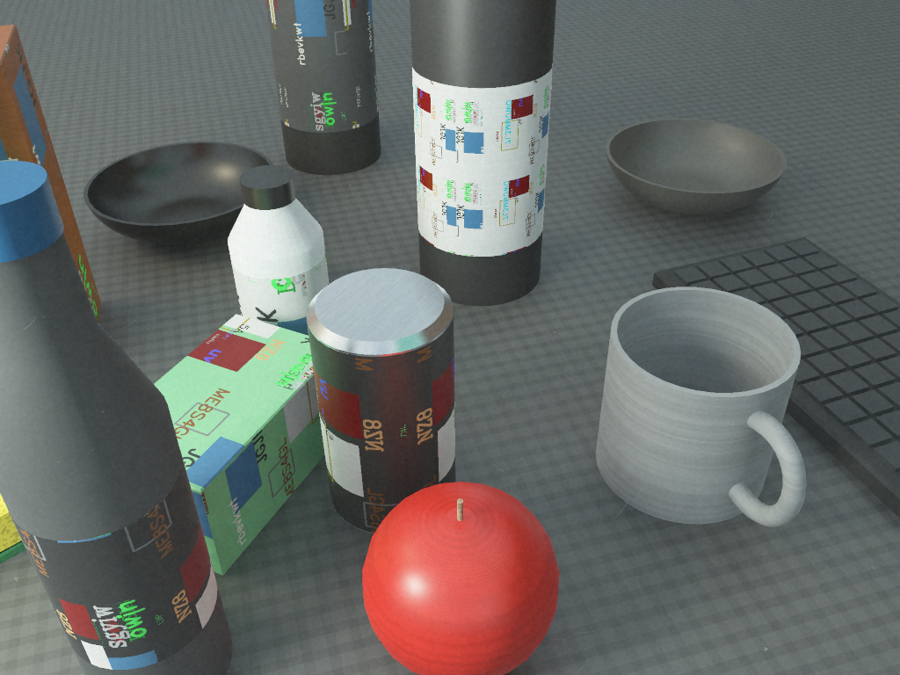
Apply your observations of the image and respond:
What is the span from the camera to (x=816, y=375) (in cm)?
50.5

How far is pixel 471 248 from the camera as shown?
57.0 cm

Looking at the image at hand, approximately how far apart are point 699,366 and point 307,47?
41.6 cm

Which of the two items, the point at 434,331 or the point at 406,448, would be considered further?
the point at 406,448

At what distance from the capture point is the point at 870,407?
0.482 metres

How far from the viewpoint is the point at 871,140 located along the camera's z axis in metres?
0.810

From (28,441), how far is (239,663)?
16.1cm

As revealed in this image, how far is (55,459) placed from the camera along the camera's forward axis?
270 millimetres

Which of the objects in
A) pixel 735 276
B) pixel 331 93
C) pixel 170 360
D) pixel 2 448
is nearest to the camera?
pixel 2 448

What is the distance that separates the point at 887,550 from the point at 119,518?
0.355 meters

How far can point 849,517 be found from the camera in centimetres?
44.1

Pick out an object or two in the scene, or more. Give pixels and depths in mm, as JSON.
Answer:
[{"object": "can", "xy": [383, 389], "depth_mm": 373}]

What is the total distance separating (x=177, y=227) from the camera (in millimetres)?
621

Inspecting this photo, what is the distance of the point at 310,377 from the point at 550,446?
0.462 ft

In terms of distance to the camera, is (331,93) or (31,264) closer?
(31,264)

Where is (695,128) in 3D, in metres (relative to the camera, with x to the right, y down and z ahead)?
(0.216, -0.184, 0.758)

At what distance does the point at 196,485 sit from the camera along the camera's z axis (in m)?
0.383

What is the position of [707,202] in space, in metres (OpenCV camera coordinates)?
(0.196, -0.102, 0.653)
